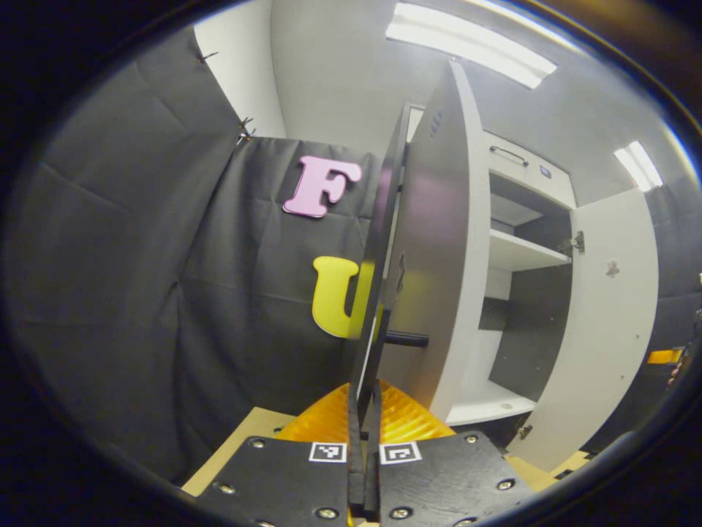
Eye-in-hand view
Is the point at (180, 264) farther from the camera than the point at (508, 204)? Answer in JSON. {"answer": true}
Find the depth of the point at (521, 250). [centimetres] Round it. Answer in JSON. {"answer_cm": 23}
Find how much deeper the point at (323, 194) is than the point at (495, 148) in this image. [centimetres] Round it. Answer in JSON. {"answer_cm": 26}
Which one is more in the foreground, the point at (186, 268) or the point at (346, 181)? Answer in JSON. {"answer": "point at (186, 268)"}
